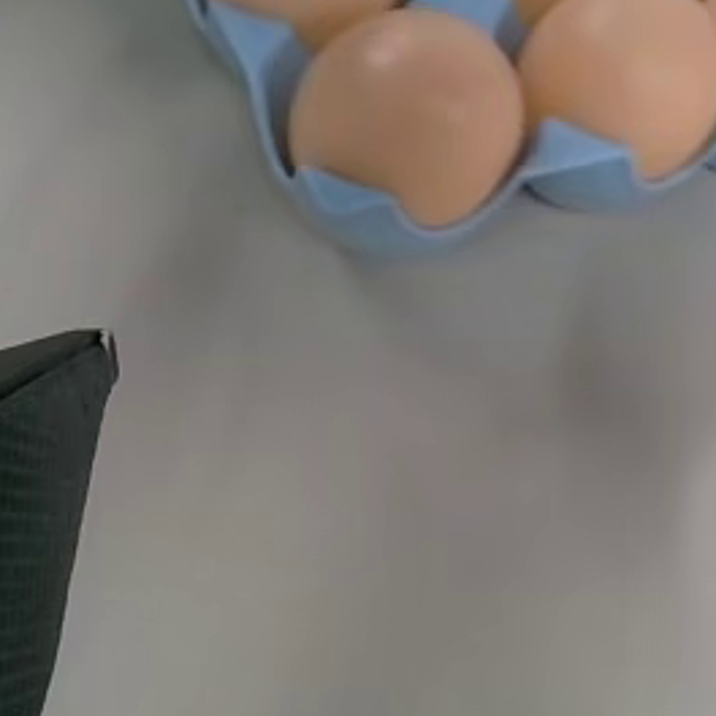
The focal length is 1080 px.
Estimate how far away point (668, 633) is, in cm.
16.3
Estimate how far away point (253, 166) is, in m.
0.225
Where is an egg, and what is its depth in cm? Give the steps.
Location: (408, 107)
Opposite edges: (312, 63), (517, 156)
Size in the image = √((517 - 312)² + (156 - 63)²) = 225 px
Physical size ≈ 4.0 cm
Distance from the camera = focal length · physical size / size in the image = 1080 · 4.0 / 225 = 19.2 cm
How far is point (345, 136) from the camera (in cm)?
18.4
